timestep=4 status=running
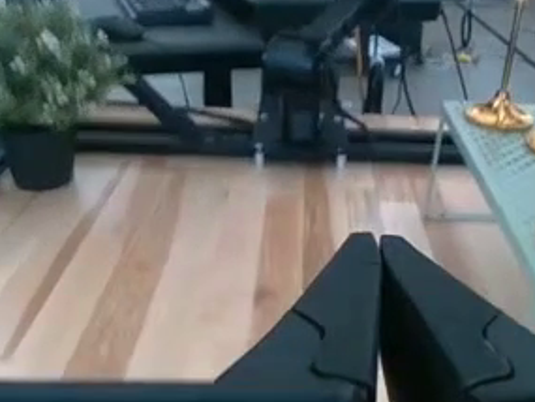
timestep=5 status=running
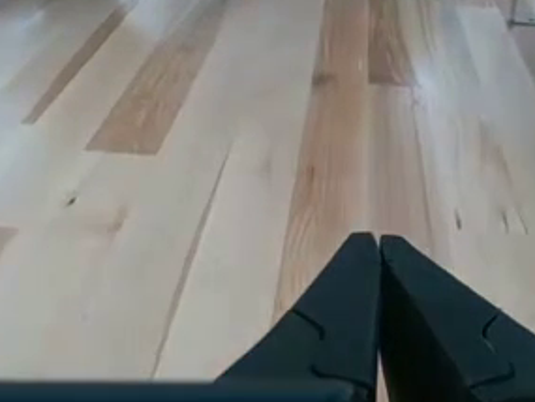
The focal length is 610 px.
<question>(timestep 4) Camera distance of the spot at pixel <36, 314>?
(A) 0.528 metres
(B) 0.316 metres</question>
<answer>(A)</answer>
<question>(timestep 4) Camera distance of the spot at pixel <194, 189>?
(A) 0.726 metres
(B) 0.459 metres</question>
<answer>(A)</answer>
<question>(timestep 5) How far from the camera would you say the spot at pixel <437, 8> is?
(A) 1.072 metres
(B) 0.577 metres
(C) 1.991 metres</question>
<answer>(B)</answer>
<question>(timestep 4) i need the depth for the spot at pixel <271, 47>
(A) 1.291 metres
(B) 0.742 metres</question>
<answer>(B)</answer>
